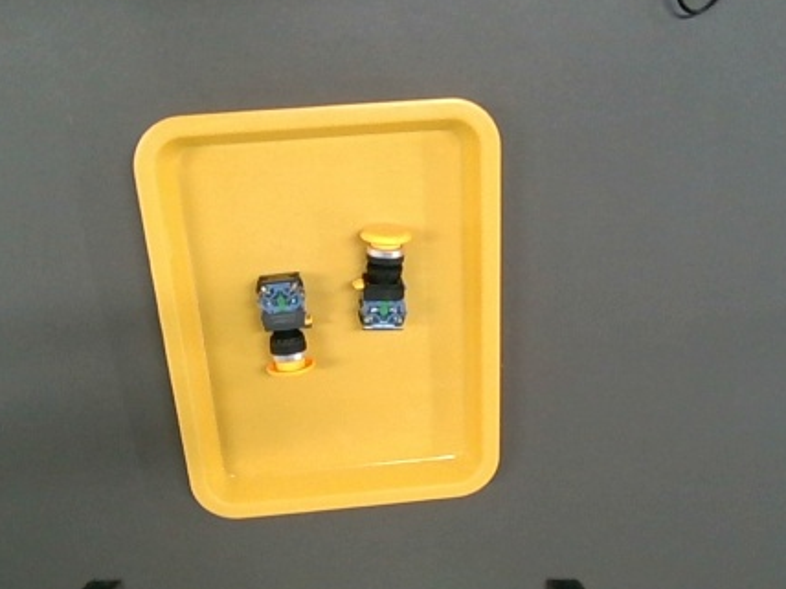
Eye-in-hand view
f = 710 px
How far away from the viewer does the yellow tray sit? 21.5 inches.
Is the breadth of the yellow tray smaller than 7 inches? No.
